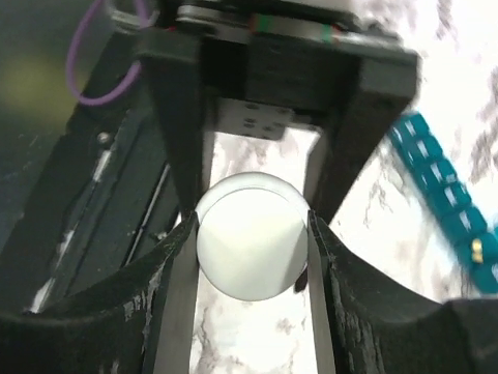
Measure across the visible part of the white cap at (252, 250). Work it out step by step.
True size ≈ 4.5 cm
Edges: (252, 172), (252, 300)
Apparent size = 300 - 172 = 128 px
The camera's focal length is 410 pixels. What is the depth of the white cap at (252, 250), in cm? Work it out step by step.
Depth = focal length × true size / apparent size = 410 × 4.5 / 128 = 14.4 cm
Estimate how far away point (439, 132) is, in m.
0.464
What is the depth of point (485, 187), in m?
0.444
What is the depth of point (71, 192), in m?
0.438
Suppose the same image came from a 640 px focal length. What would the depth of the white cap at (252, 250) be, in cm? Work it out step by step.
Depth = focal length × true size / apparent size = 640 × 4.5 / 128 = 22.5 cm
